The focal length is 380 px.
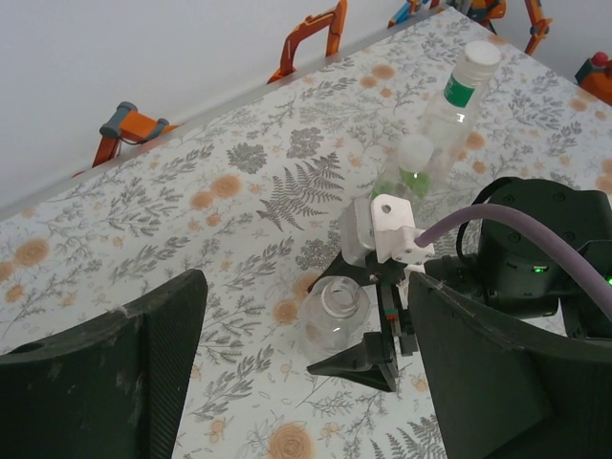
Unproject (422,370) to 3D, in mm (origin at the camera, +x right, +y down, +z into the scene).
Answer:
(134, 157, 416)

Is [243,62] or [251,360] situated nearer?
[251,360]

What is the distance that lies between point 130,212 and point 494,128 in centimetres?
57.4

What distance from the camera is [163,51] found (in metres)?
0.519

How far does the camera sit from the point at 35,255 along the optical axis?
18.82 inches

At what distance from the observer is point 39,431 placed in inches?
2.45

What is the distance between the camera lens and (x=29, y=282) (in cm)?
46.0

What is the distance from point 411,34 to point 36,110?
650 millimetres

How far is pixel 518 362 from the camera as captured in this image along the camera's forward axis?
2.84 inches

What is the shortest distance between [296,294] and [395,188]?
172mm

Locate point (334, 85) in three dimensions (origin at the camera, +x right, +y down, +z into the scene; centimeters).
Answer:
(5.5, -25.1, 64.8)

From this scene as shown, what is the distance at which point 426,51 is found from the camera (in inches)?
27.62

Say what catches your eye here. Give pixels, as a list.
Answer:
- colourless transparent plastic bottle (335,316)

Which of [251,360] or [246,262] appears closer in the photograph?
[251,360]

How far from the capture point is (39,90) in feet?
1.505

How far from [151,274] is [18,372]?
438 mm

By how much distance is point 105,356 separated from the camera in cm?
7.9

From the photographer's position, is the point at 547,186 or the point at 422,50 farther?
the point at 422,50
